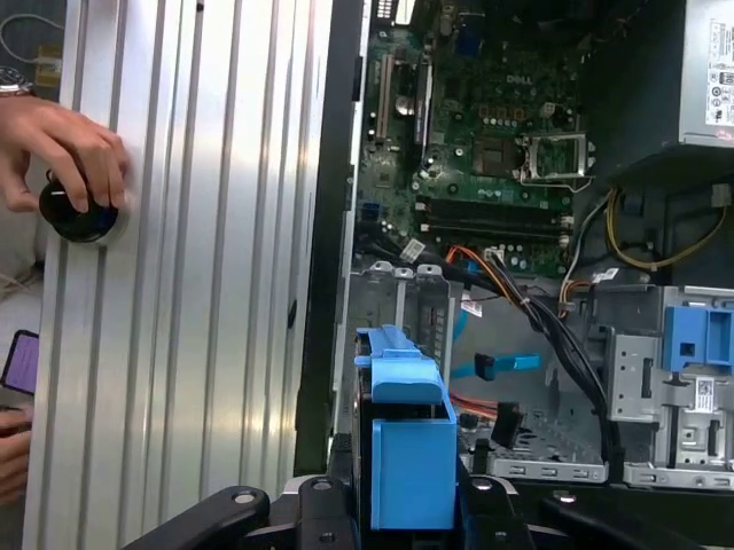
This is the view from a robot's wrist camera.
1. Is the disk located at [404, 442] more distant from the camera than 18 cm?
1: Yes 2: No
2
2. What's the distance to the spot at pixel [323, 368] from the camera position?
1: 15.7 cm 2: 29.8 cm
2
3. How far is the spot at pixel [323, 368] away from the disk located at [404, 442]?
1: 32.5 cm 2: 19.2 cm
2
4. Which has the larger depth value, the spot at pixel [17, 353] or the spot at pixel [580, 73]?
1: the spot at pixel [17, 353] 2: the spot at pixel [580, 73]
1
